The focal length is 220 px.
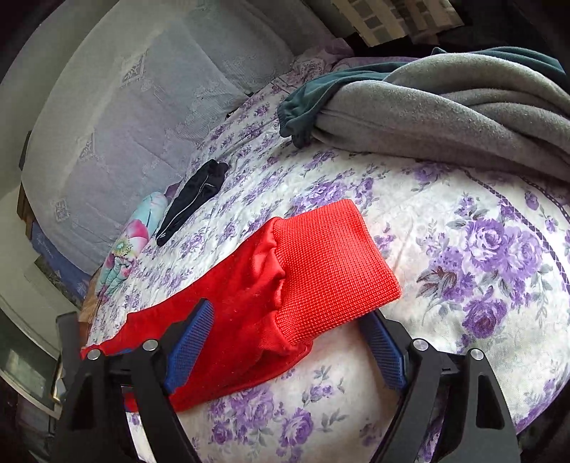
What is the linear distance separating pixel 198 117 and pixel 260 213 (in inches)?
27.54

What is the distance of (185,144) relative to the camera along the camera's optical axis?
0.776m

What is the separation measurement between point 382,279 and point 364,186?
10.1cm

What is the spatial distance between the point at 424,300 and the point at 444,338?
0.021 meters

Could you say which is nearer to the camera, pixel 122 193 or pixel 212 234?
pixel 212 234

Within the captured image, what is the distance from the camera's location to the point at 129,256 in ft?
2.019

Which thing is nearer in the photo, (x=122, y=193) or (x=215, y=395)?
(x=215, y=395)

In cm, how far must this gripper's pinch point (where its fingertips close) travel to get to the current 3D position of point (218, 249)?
18.0

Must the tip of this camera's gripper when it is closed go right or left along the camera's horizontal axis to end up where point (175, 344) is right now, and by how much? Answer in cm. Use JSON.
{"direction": "left", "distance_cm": 4.5}

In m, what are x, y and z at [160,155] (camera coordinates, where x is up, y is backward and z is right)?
(0.387, -0.803, -0.556)

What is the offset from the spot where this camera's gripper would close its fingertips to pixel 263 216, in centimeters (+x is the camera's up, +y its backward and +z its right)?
(6.7, -12.5, -2.8)

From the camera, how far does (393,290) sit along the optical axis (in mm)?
82

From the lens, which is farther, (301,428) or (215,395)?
(215,395)

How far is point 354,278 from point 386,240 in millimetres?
41

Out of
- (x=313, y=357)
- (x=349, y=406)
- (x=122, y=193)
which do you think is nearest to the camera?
(x=349, y=406)

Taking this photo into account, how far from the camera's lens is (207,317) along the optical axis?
0.104 metres

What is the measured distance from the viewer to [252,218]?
0.888 feet

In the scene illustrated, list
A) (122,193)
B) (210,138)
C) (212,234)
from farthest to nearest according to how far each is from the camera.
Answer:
(122,193), (210,138), (212,234)

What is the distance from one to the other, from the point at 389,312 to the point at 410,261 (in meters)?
0.028

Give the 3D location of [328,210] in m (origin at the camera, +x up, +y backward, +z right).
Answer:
(0.018, -0.122, 0.024)

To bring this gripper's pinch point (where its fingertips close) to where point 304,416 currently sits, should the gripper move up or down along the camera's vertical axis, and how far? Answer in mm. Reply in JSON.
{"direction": "down", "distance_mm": 47}

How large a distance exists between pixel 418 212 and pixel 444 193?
0.90 inches

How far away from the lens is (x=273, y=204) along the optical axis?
0.257 m

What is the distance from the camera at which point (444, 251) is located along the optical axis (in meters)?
0.086

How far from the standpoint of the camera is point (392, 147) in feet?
0.517

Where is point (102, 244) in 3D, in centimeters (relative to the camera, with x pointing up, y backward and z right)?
(-1.1, -97.5, -110.4)

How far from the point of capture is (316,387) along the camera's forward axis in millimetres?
88
